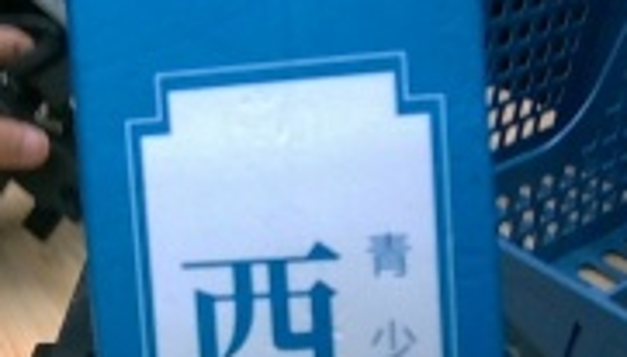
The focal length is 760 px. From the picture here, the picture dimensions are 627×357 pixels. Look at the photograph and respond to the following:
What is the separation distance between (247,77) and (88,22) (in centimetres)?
1.4

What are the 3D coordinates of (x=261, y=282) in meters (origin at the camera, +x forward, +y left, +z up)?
(0.064, 0.005, -0.009)

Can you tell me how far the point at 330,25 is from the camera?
0.064 meters

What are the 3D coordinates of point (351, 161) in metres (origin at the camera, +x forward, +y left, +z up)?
(0.064, -0.003, 0.001)

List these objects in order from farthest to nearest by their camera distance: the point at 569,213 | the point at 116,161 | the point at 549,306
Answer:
the point at 569,213 → the point at 549,306 → the point at 116,161

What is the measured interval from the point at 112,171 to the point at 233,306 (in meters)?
0.016

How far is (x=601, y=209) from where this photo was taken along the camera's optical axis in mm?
449

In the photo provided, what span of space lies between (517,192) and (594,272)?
9.9cm

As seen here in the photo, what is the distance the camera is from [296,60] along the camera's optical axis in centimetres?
6.4

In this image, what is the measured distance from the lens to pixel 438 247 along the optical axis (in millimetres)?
65

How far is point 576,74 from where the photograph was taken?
512 millimetres

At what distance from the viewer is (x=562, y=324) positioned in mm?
290

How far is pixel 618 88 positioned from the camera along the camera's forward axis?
1.302ft

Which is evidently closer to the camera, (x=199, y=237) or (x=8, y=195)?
(x=199, y=237)

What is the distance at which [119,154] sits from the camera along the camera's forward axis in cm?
6.3

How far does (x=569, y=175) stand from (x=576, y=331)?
13.9 cm

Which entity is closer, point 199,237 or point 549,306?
point 199,237

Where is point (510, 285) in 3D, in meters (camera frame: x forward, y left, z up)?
(0.303, -0.075, -0.042)

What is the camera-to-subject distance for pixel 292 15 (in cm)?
6.4

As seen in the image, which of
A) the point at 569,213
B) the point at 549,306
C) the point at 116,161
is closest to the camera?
the point at 116,161

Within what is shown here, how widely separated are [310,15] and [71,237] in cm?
41.1

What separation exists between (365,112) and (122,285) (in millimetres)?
25
